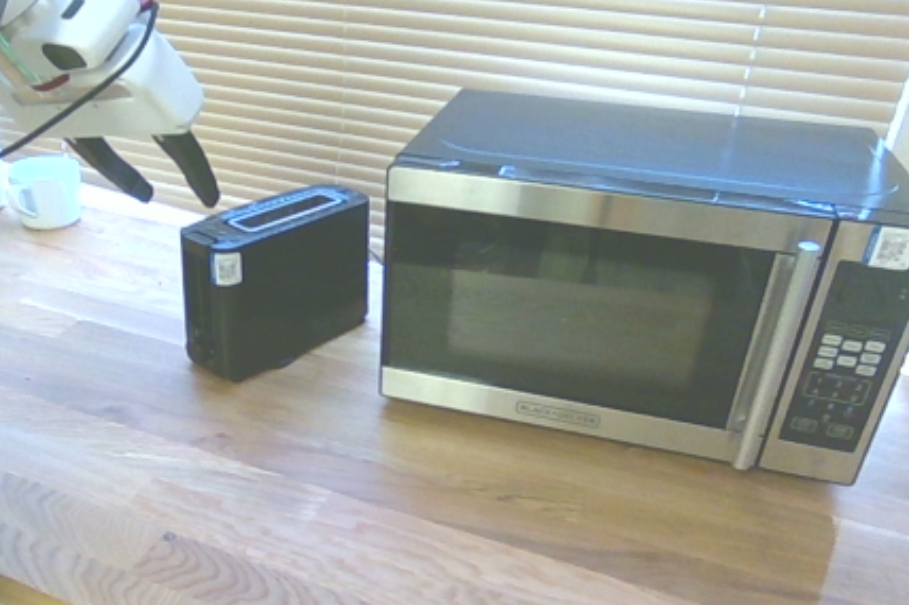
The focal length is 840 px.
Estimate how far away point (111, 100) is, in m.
0.636
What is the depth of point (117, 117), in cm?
65.3
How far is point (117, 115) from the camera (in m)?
0.650
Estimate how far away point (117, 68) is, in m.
0.585
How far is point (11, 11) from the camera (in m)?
0.570
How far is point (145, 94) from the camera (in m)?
0.601
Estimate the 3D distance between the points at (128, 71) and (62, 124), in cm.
13.9
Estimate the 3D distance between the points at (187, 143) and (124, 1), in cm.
12.8
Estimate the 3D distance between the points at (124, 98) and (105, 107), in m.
0.029
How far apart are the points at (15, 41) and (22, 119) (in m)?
0.145
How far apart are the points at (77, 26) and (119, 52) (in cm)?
3.1
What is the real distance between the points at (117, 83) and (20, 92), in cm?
11.9
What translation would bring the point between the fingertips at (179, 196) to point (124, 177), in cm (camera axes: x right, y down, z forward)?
-4.9, -1.6, -0.5
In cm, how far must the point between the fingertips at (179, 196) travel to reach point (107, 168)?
6.7
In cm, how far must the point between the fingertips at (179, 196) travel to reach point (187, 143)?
8.7
